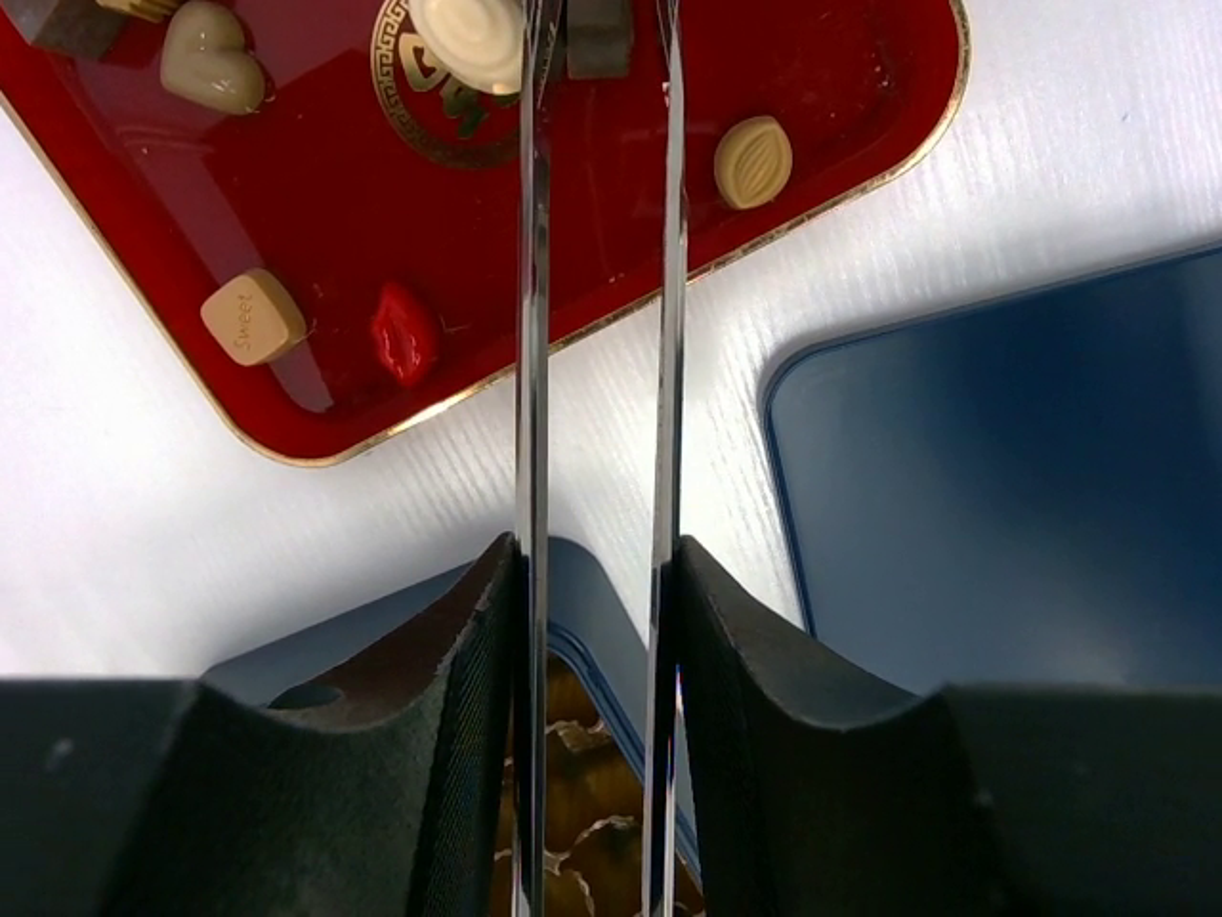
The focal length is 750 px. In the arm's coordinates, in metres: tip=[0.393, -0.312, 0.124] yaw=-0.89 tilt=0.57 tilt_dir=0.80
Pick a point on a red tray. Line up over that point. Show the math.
Red tray: pixel (325, 191)
Where the gripper would land: (623, 418)
Gap right in the picture ≈ -0.092 m
Gap up in the picture ≈ 0.072 m
Picture right, in the arm's axes = (cos(yaw), sin(yaw)) = (cos(-0.89), sin(-0.89)) = (0.629, -0.777)
Picture up, in the arm's axes = (-sin(yaw), cos(yaw)) = (0.777, 0.629)
Move = gap right × picture right + gap up × picture up = -0.092 × (0.629, -0.777) + 0.072 × (0.777, 0.629) = (-0.002, 0.117) m
New position = tip + move = (0.393, -0.312) + (-0.002, 0.117) = (0.391, -0.195) m
Length of the move = √((-0.002)² + 0.117²) = 0.117 m
Already lined up (within 0.02 m)? 0.117 ≥ 0.02, so no
